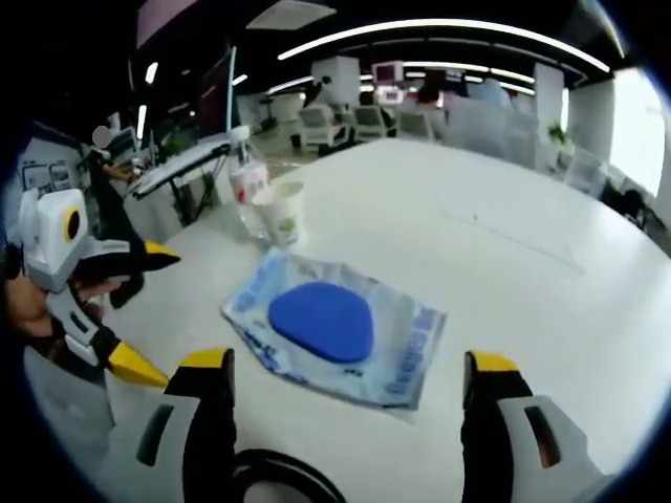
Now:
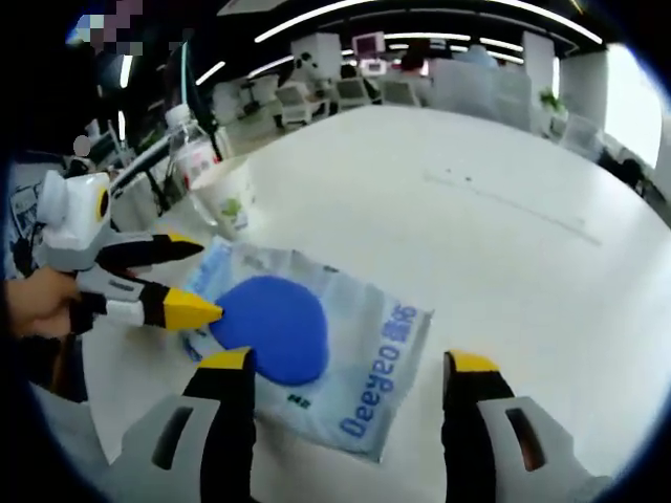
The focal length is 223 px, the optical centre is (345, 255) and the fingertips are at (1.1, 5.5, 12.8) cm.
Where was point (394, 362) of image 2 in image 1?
[423, 343]
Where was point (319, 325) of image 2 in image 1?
[366, 319]
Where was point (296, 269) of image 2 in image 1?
[345, 278]
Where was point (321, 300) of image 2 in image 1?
[367, 301]
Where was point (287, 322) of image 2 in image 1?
[341, 316]
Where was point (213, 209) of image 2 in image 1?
[271, 224]
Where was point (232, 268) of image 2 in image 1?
[287, 275]
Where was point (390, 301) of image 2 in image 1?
[418, 304]
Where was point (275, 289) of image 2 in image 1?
[327, 292]
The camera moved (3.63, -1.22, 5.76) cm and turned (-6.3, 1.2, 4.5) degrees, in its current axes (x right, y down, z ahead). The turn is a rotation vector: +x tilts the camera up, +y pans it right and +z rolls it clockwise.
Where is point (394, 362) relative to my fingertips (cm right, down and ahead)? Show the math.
Match in image 1: (423, 343)
Lens distortion: small
Corrected for the turn = (423, 343) rotated by (6.3, -1.2, -4.5) degrees = (421, 309)
Parallax in y = 309 - 362 = -53 px
Pixels from centre = 309 - 255 = 54 px
Depth = (focal length * move down - pixels from centre * move ahead) / parallax = (223 * (-1.22) - 54 * 5.76) / (-53) = (-272.06 - 311.04) / (-53) = -583.1 / (-53) = 11.0 cm
Right of the camera: about 2.7 cm
Down from the camera: about 5.8 cm
Offset = (right, down, depth) - fingertips = (2.7, 5.8, 11.0) - (1.1, 5.5, 12.8) = (1.6, 0.3, -1.8) cm
Between the fingers? yes
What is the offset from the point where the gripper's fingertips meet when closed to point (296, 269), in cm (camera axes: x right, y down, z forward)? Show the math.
Match in image 1: (345, 278)
Lens distortion: small
Corrected for the turn = (345, 278) rotated by (6.3, -1.2, -4.5) degrees = (341, 254)
Parallax in x = 341 - 296 = 45 px
Pixels from centre = 341 - 345 = -4 px
Depth = (focal length * move right - pixels from centre * move ahead) / parallax = (223 * 3.63 - (-4) * 5.76) / 45 = (809.49 - (-23.04)) / 45 = 832.53 / 45 = 18.5 cm
Right of the camera = (x - centre x) * depth / focal length = (296 - 345) * 18.5 / 223 = -4.1 cm
Down from the camera = (y - centre y) * depth / focal length = (269 - 255) * 18.5 / 223 = 1.2 cm
Offset = (right, down, depth) - fingertips = (-4.1, 1.2, 18.5) - (1.1, 5.5, 12.8) = (-5.2, -4.3, 5.7) cm
Between the fingers? no
